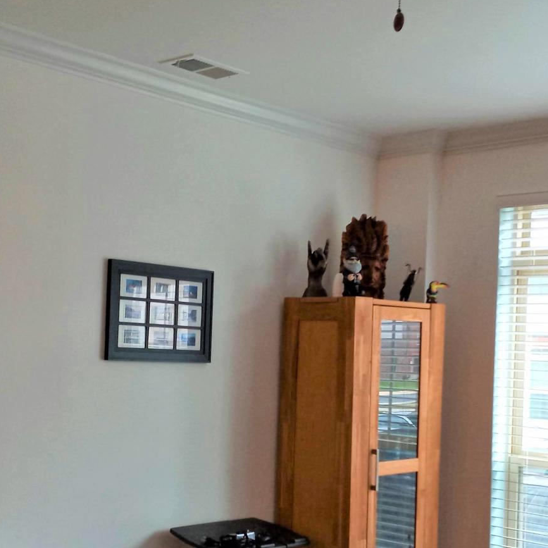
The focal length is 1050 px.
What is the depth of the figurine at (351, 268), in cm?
465.2
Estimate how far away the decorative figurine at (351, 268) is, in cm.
465.2
